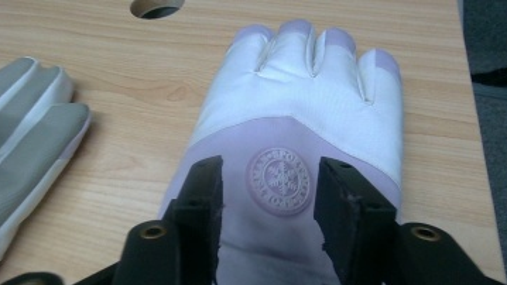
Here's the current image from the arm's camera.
1. Edge to edge, how wide is the round embroidered badge?
2.6 centimeters
2. Range to the glove @ [302, 103]?
14.8 centimeters
3. Range to the round embroidered badge?
12.6 centimeters
